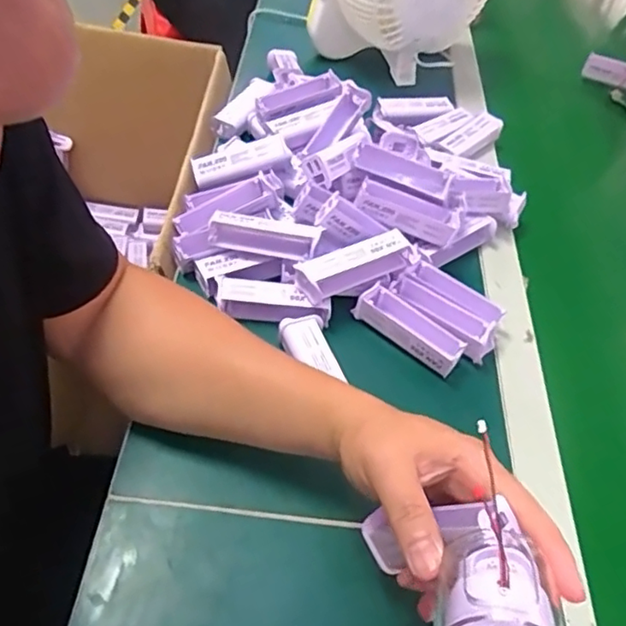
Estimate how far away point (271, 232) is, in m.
0.536
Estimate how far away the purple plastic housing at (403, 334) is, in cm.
54.0
